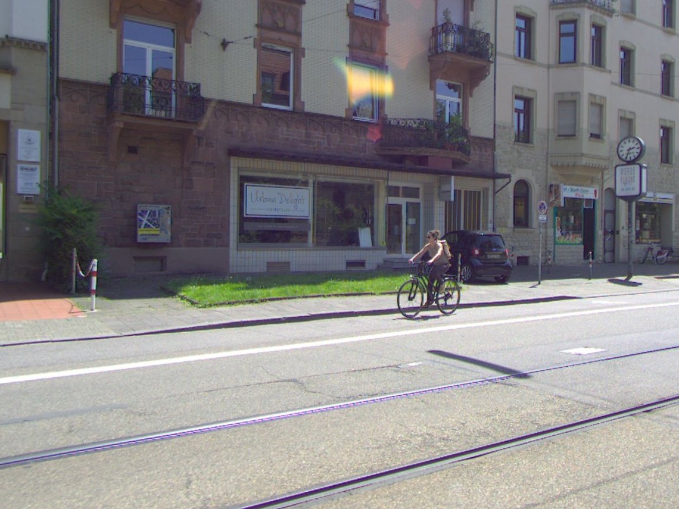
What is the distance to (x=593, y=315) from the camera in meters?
10.9

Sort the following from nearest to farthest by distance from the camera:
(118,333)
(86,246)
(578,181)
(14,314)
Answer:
(118,333), (14,314), (86,246), (578,181)

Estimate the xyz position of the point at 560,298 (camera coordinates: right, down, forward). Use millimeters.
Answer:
(5384, 1032, 14280)

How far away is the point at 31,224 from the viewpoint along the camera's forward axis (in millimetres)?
14818

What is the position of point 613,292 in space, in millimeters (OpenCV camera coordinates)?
(7784, 1014, 16627)

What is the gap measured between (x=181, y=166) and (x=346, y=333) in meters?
10.2

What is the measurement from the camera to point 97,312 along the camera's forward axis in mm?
10279

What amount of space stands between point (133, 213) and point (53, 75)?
393 cm

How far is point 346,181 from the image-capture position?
74.9 feet

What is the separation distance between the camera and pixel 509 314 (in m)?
11.0

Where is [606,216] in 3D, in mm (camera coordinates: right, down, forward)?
(13424, -1839, 29224)

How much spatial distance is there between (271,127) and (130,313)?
9.66 m

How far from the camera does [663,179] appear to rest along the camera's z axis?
31285 millimetres

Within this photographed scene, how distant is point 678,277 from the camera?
2227 cm

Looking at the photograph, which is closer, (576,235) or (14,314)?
(14,314)

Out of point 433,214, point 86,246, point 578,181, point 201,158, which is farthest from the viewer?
point 578,181

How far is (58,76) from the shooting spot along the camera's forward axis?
49.7 feet

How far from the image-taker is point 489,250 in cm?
1776

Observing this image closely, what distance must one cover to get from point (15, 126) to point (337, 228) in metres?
12.1

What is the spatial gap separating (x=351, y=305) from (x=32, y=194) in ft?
29.0

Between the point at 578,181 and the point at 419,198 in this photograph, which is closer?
the point at 419,198

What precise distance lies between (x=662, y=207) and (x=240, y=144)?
24924 millimetres
